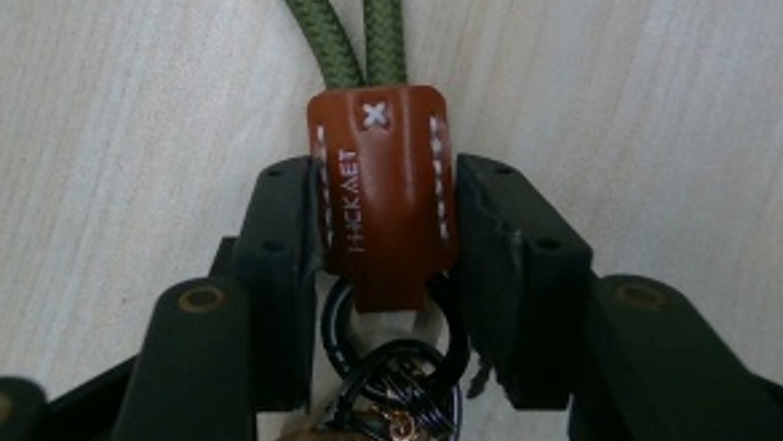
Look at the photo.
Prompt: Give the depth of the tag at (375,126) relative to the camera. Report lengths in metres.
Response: In this image, the depth of the tag at (375,126) is roughly 0.084 m.

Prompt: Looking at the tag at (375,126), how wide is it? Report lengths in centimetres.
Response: The tag at (375,126) is roughly 2.0 cm across.

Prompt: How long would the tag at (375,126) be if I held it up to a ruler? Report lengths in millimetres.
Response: The estimate for the length of the tag at (375,126) is 33 mm.

